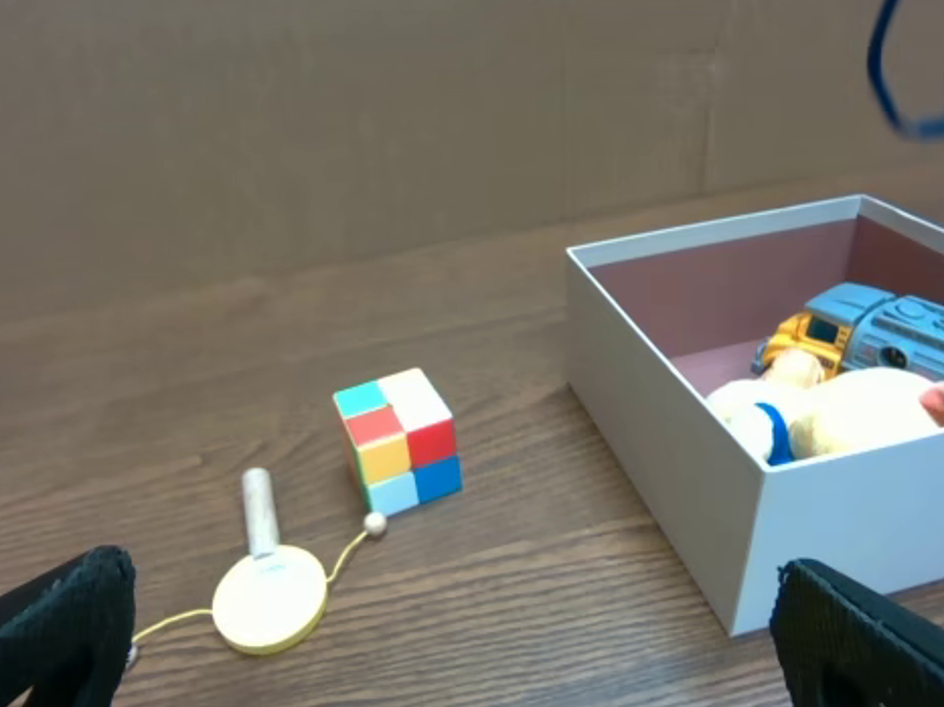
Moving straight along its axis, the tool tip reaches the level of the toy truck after 22.5 cm.
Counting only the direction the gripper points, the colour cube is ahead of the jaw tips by 19.5 cm.
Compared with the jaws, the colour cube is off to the left.
